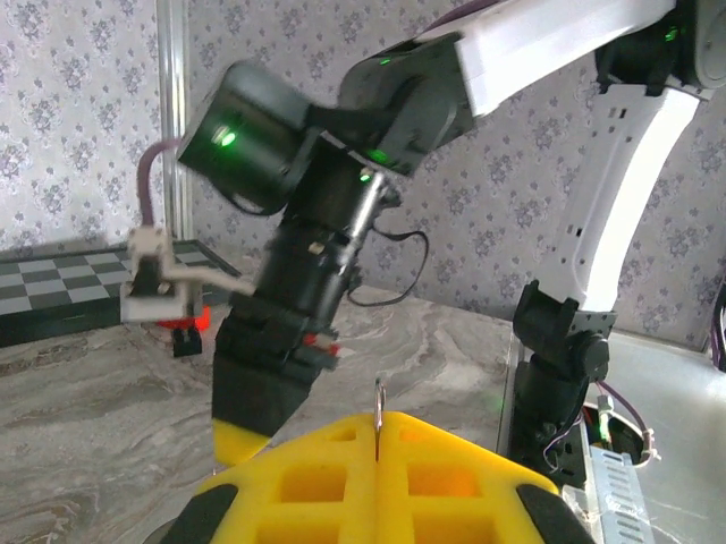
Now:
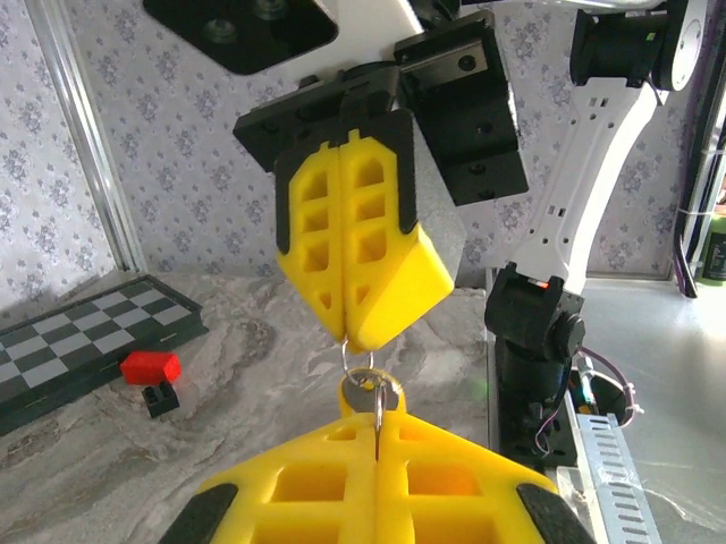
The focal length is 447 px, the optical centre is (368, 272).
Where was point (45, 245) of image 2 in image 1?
[112, 195]
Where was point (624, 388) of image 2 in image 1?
[643, 433]
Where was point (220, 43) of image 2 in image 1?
moved
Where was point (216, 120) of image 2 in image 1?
hidden
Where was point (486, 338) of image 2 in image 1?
[508, 362]
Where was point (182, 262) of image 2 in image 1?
[226, 242]
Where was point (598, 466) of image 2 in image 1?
[606, 494]
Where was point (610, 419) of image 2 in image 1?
[625, 458]
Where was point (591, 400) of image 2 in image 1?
[607, 438]
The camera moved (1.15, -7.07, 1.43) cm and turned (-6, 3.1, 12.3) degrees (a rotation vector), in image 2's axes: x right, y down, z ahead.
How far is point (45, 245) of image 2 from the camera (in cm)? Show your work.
Match in image 1: (112, 195)
Lens distortion: small
With the camera's turn undone = (112, 195) rotated by (6, -3.1, -12.3) degrees = (58, 205)
Disparity in y = 205 - 245 = -40 px
Pixels from centre = 205 - 272 = -67 px
Depth = (focal length * move down - pixels from centre * move ahead) / disparity = (447 * (-7.07) - (-67) * 1.43) / (-40) = (-3160.29 - (-95.81)) / (-40) = -3064.48 / (-40) = 76.6 cm
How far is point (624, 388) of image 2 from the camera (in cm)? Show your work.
Match in image 1: (643, 433)
Lens distortion: small
With the camera's turn undone = (643, 433) rotated by (6, -3.1, -12.3) degrees = (626, 322)
Disparity in y = 322 - 388 = -66 px
Pixels from centre = 322 - 272 = 50 px
Depth = (focal length * move down - pixels from centre * move ahead) / disparity = (447 * (-7.07) - 50 * 1.43) / (-66) = (-3160.29 - 71.5) / (-66) = -3231.79 / (-66) = 49.0 cm
